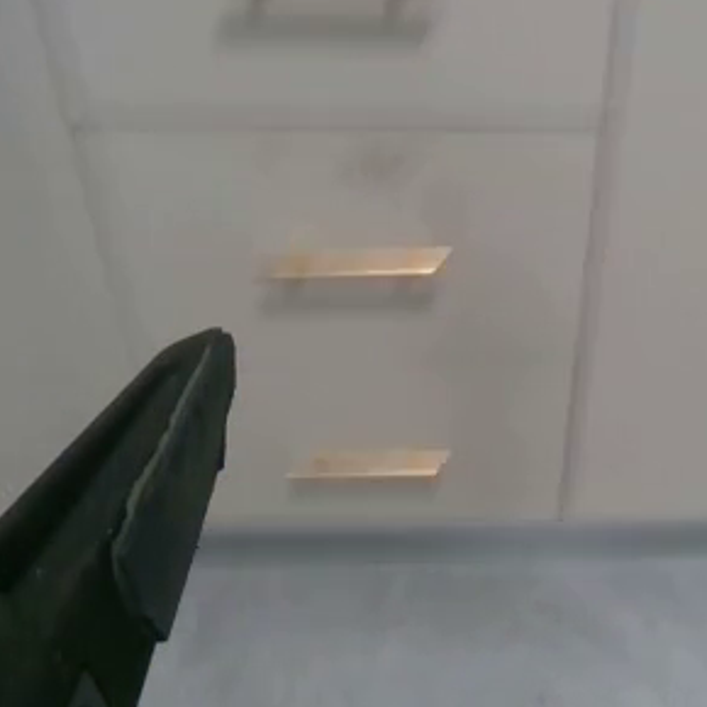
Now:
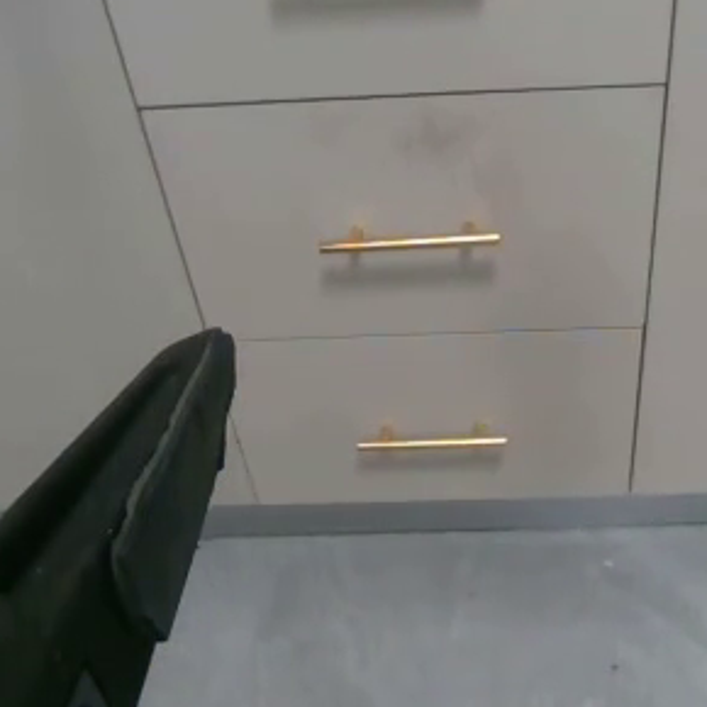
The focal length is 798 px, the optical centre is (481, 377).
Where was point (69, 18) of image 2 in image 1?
[7, 27]
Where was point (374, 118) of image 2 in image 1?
[318, 143]
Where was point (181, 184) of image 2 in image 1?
[118, 199]
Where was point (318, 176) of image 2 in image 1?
[259, 198]
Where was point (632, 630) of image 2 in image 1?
[562, 658]
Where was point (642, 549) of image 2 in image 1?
[573, 578]
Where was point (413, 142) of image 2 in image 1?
[356, 168]
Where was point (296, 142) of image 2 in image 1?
[238, 163]
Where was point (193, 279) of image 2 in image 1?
[126, 296]
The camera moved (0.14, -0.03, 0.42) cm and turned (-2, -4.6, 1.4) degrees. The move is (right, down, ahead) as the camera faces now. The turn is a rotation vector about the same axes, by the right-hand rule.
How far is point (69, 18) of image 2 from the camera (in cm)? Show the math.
In image 1: (7, 27)
Lens distortion: small
Without the rotation = (7, 27) rotated by (2, 4.6, -1.4) degrees = (75, 20)
Disparity in x = 75 - 69 = 6 px, too small to triangulate
Depth ≈ 56.6 cm
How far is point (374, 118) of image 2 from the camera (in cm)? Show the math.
In image 1: (318, 143)
Lens distortion: small
Without the rotation = (318, 143) rotated by (2, 4.6, -1.4) degrees = (376, 119)
Disparity in x = 376 - 374 = 2 px, too small to triangulate
Depth ≈ 61.2 cm
